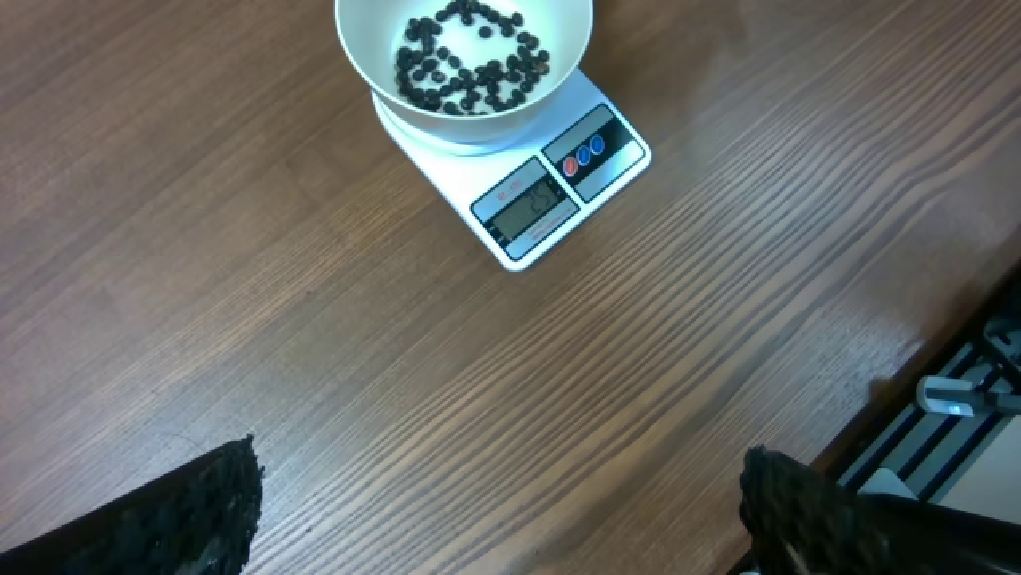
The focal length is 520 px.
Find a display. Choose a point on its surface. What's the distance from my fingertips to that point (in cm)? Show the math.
Where the fingertips would meet: pixel (507, 473), depth ≈ 9.5 cm
Display: pixel (536, 200), depth ≈ 39.5 cm
Forward = object depth - fingertip depth = 39.5 - 9.5 = 30.0 cm
Right of the fingertips ≈ 1.9 cm
Down from the fingertips ≈ -10.2 cm
Straight-line distance = √(forward² + right² + down²) = √(30.0² + 1.9² + (-10.2)²) = 31.7 cm
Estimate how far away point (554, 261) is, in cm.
40.7
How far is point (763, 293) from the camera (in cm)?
41.0
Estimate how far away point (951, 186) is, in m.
0.437
